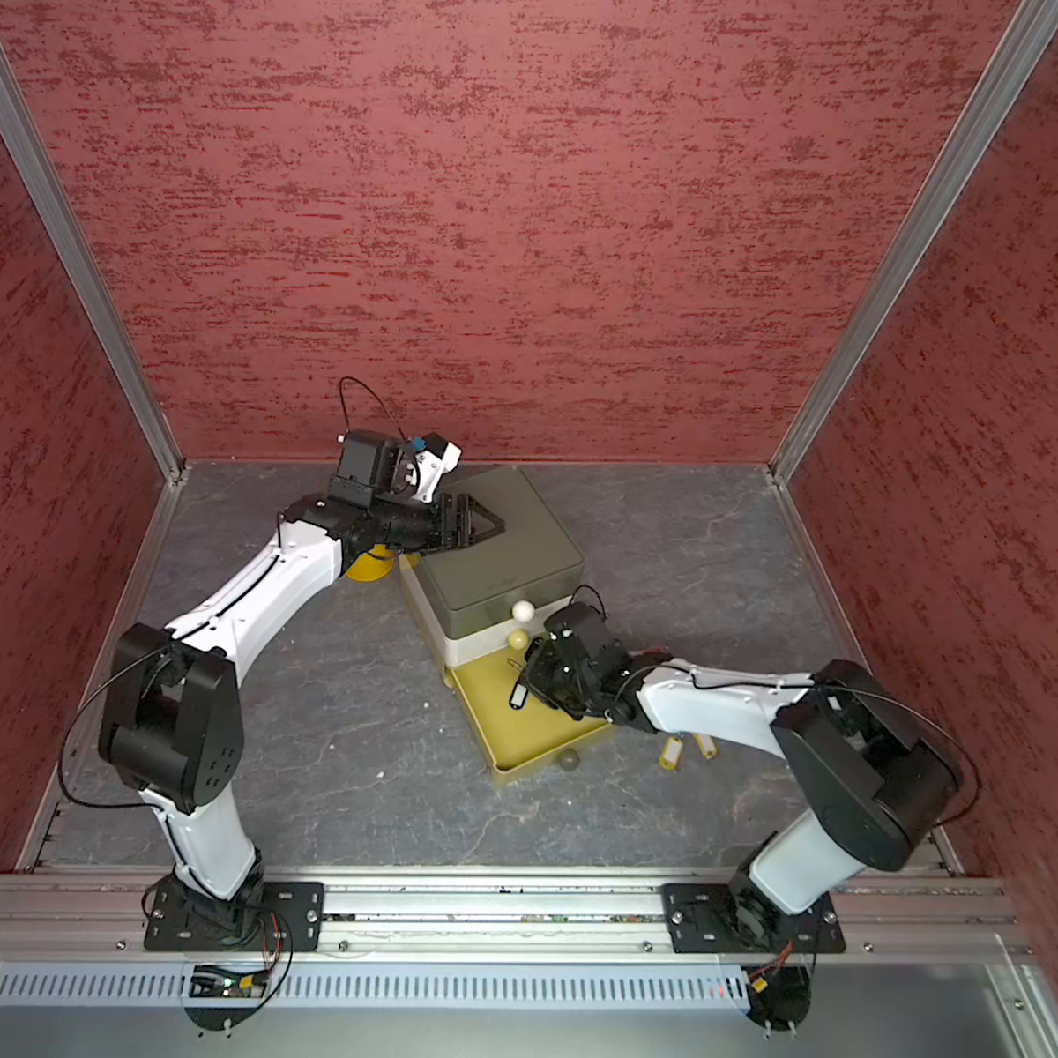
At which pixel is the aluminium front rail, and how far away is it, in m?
(7, 918), 0.767 m
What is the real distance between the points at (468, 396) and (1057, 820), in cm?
95.9
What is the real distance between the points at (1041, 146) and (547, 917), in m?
1.068
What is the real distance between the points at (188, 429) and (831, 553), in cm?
120.0
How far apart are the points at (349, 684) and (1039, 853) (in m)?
0.865
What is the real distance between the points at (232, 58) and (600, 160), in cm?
46.8
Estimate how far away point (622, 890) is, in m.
0.789
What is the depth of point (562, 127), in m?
0.805
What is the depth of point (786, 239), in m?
0.922
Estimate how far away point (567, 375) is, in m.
1.112
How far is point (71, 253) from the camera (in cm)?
92.1
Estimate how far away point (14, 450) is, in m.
0.825
